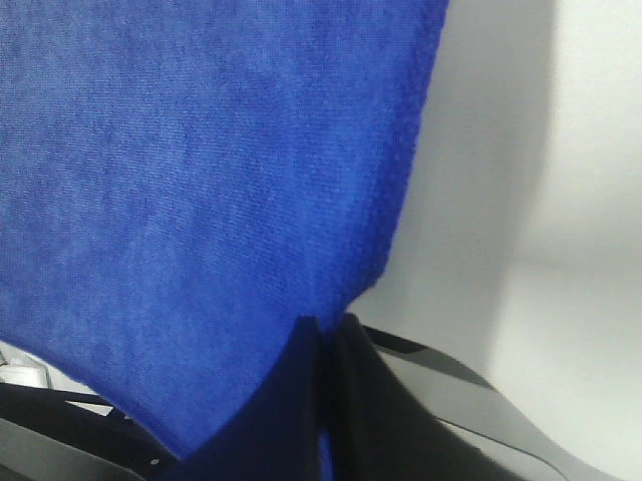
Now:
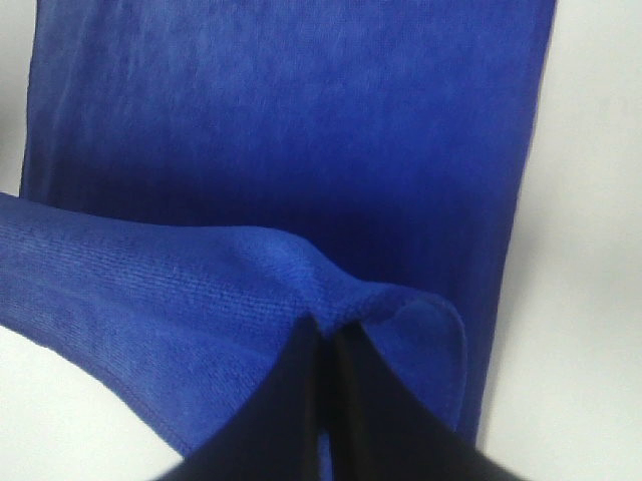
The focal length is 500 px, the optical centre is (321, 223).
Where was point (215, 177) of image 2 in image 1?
out of view
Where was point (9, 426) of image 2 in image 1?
out of view
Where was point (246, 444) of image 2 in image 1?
on the gripper
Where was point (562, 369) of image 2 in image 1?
out of view
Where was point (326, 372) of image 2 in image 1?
on the gripper
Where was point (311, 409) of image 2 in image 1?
on the gripper
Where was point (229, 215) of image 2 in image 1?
out of view
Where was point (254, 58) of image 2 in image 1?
out of view
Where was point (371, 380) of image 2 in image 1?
on the gripper
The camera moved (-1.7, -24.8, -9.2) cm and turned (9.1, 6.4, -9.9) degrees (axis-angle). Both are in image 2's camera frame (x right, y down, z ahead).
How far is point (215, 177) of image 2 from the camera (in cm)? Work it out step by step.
Match in image 1: out of view, so can't triangulate
Depth ≈ 25.8 cm
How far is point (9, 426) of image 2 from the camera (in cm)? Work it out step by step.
Match in image 1: out of view, so can't triangulate
Depth ≈ 38.1 cm
